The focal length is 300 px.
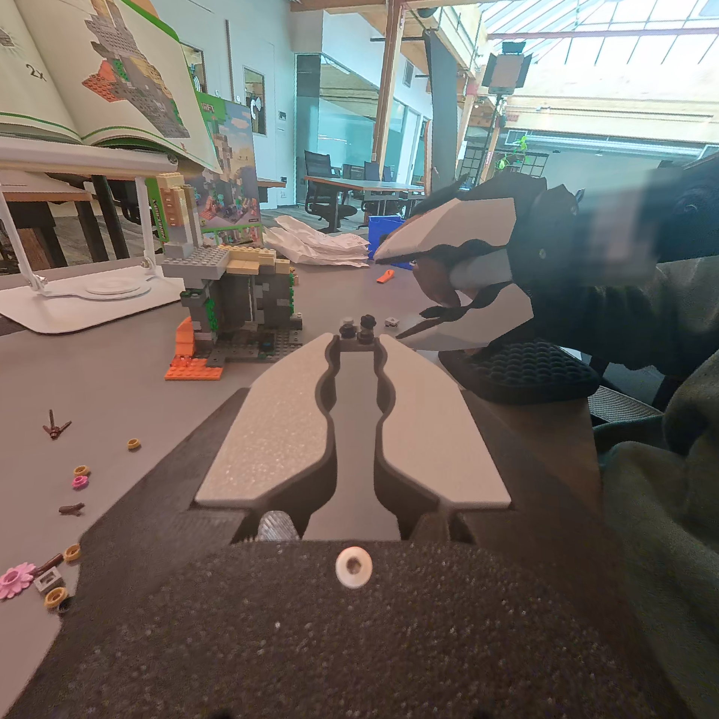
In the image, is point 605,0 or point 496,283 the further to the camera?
point 605,0

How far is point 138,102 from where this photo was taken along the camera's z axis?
13.78 inches

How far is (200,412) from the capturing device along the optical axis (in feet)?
0.847

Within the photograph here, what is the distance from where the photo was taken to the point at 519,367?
352 millimetres

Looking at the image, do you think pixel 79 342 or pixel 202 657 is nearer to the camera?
pixel 202 657

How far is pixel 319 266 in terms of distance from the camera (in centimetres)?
66.1

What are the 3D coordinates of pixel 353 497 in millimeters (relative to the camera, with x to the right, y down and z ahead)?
(-4, 95, 208)

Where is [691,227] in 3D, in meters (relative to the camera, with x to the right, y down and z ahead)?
(0.158, -0.063, 0.144)

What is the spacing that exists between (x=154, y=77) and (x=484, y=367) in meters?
0.547

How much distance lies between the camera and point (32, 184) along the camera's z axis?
4.233ft

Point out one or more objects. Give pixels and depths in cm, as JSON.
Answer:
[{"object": "open instruction booklet", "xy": [97, 78], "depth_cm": 32.3}, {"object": "white stand", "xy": [78, 296], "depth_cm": 39.8}, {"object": "small dark grey plate", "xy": [357, 344], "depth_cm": 13.9}, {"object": "partly built model", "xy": [233, 303], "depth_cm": 37.0}]

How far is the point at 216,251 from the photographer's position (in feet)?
1.057

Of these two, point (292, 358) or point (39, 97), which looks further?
point (39, 97)

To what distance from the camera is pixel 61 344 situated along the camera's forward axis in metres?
0.313

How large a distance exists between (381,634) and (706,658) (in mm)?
178

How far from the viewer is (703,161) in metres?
0.135

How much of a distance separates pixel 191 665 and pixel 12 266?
10.222 ft

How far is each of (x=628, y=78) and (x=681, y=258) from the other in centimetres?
735.2
